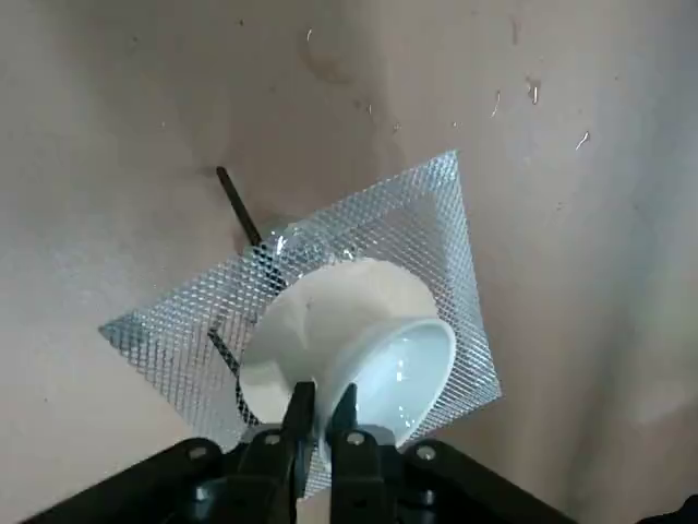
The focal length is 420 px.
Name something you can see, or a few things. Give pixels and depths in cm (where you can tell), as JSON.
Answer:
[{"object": "small white crucible", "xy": [360, 349], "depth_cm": 13.9}, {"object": "square wire mesh stand", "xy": [436, 240]}]

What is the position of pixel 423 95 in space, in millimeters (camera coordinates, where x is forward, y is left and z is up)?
(273, -47, 112)

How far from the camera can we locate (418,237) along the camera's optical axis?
154mm

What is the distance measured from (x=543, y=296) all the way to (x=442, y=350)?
10.82 inches

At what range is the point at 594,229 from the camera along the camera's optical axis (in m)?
0.389

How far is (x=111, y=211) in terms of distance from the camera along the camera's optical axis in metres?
0.231

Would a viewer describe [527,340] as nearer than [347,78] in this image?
No

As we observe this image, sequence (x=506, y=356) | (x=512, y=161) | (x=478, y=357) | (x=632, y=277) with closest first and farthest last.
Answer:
(x=478, y=357), (x=512, y=161), (x=506, y=356), (x=632, y=277)

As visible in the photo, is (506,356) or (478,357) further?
(506,356)

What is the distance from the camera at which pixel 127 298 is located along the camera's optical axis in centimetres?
25.3

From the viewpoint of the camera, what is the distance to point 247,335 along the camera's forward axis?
0.480ft

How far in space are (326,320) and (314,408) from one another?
2.9cm

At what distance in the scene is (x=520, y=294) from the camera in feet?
1.263

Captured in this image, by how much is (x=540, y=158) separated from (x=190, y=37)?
0.261 meters

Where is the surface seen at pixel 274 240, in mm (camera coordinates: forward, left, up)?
(136, 25, 9)

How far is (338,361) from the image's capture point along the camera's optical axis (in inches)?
5.49

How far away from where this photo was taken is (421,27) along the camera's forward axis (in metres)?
0.255

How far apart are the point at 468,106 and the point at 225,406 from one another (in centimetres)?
24.5
